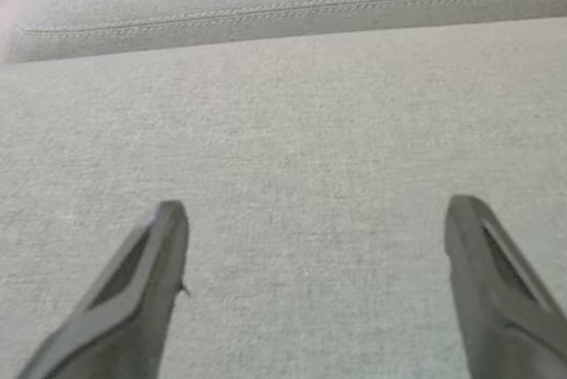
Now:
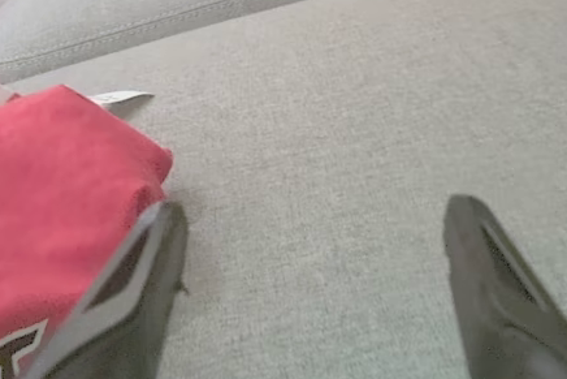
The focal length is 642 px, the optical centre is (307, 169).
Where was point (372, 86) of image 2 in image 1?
[464, 161]
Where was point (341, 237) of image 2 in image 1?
[425, 357]
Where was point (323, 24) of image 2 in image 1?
[405, 68]
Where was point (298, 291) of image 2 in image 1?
out of view
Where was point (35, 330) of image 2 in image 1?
out of view
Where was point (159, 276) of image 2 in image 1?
on the gripper
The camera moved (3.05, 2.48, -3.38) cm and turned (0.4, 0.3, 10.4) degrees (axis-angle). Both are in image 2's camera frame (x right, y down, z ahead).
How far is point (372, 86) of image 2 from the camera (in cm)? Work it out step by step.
Match in image 1: (464, 161)
Lens distortion: small
With the camera's turn undone = (464, 161) rotated by (-0.4, -0.3, -10.4) degrees = (457, 138)
Shift in x = 457 - 372 = 85 px
Pixels from centre = 457 - 307 = 150 px
Depth = (focal length · move right - pixels from centre · move ahead) / shift = (642 · 3.05 - 150 · (-3.38)) / 85 = (1958.1 - (-507)) / 85 = 2465.1 / 85 = 29.0 cm
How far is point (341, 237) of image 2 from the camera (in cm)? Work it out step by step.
Match in image 1: (425, 357)
Lens distortion: small
With the camera's turn undone = (425, 357) rotated by (-0.4, -0.3, -10.4) degrees = (454, 338)
Shift in x = 454 - 341 = 113 px
Pixels from centre = 454 - 307 = 147 px
Depth = (focal length · move right - pixels from centre · move ahead) / shift = (642 · 3.05 - 147 · (-3.38)) / 113 = (1958.1 - (-496.86)) / 113 = 2454.96 / 113 = 21.7 cm
